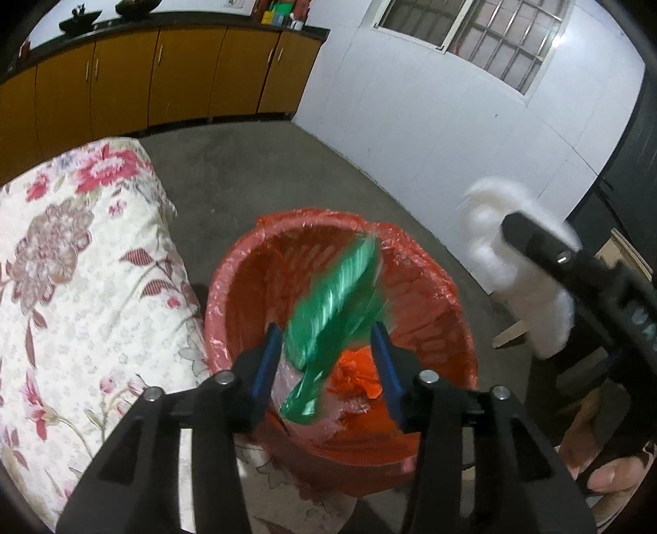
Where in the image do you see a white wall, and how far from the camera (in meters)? <451, 123>, 1.054 meters
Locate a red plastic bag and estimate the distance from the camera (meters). <431, 296>, 0.305 meters
